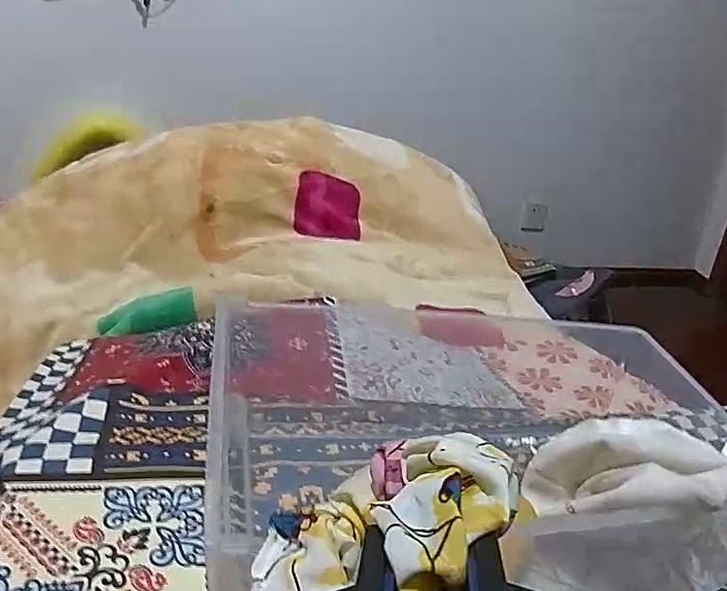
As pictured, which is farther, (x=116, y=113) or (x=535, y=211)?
(x=535, y=211)

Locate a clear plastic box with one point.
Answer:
(336, 357)

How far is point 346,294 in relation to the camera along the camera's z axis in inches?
23.58

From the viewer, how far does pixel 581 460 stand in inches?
10.39

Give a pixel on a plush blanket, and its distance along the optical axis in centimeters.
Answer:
(258, 211), 69.0 centimeters

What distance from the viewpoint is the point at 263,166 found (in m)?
0.71

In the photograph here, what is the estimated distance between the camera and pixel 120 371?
0.38m

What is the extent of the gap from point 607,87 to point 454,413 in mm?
1699

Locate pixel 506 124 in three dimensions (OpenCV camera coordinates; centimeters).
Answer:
(40.5, -51.4, 168.2)

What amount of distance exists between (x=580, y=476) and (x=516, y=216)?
5.445 ft

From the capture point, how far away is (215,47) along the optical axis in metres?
1.35

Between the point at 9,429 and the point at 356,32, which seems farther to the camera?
the point at 356,32

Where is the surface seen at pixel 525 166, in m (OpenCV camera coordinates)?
(0.482, -0.407, 1.764)

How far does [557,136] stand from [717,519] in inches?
67.53

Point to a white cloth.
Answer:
(628, 469)

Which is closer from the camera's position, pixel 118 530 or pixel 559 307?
pixel 118 530

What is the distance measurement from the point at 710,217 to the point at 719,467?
2.28m

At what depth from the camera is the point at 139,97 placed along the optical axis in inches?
53.19

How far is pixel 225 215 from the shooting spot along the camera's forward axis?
2.215ft

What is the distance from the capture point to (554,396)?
35.5cm
